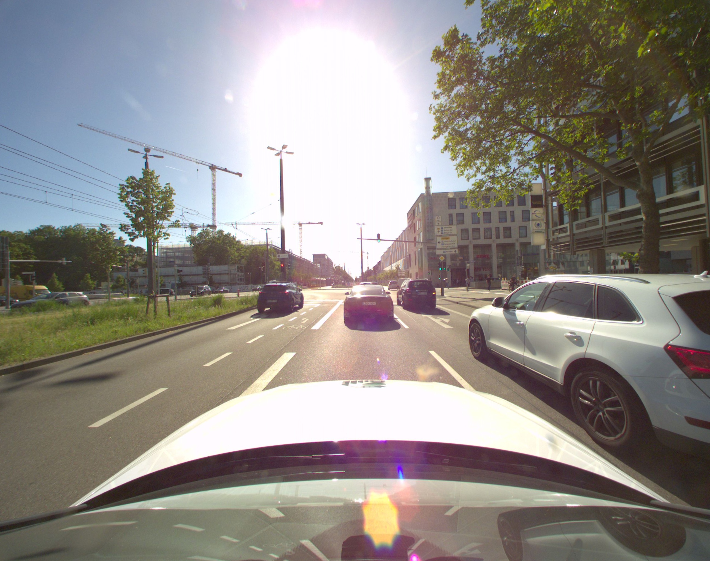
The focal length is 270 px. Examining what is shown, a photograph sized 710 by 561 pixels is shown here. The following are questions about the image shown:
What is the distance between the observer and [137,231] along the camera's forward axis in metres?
10.2

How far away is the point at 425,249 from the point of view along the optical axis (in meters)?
60.1

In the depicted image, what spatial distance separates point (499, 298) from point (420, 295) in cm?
981

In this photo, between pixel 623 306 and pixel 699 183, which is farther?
pixel 699 183

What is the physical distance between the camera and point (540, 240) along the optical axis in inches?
854

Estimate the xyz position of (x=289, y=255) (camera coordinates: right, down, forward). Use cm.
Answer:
(-680, -227, 2581)

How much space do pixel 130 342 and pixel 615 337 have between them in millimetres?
9570

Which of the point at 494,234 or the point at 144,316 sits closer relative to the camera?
the point at 144,316

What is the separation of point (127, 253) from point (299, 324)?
2003cm

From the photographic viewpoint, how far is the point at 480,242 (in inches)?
2332

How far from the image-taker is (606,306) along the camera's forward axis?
2.62 meters

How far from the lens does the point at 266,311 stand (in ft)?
46.2

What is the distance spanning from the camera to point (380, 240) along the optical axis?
2557 centimetres

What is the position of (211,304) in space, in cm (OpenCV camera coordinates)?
(-787, 133, 1407)

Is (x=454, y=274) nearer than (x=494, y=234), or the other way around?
(x=494, y=234)

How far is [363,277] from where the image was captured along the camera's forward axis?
61224 millimetres

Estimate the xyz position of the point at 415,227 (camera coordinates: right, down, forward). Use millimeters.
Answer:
(14093, -12801, 67188)

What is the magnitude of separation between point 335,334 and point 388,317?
8.08ft

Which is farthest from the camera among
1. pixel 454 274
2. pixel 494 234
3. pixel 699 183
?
pixel 454 274

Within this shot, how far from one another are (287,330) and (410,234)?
68889mm

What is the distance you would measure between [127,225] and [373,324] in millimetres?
10442

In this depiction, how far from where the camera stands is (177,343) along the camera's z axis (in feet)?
22.5

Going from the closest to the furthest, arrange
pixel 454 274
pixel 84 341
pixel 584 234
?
1. pixel 84 341
2. pixel 584 234
3. pixel 454 274
